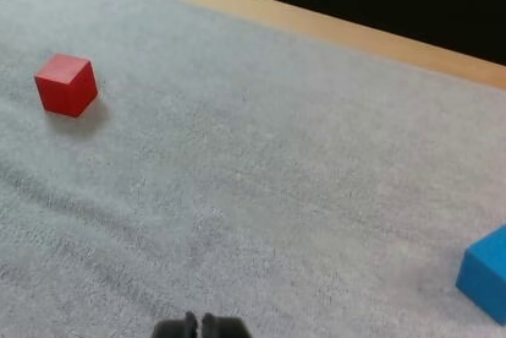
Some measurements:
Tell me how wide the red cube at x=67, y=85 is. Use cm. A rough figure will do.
~6 centimeters

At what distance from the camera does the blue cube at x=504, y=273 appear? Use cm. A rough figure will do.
~46 centimeters

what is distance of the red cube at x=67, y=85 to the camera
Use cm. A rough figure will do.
~66 centimeters

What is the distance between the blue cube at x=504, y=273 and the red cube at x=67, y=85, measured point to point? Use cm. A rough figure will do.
~38 centimeters

